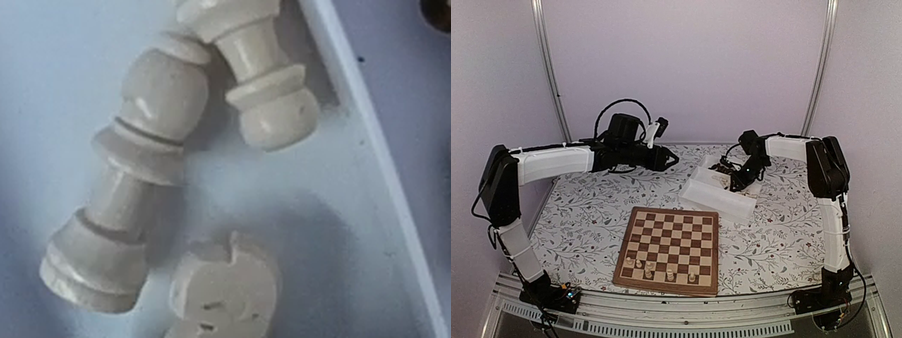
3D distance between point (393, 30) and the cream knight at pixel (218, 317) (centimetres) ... 5.0
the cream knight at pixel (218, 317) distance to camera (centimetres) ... 8.2
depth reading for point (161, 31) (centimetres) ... 8.9
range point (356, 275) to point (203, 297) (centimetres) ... 2.8
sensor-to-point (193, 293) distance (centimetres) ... 8.1
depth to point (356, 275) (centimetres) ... 9.5
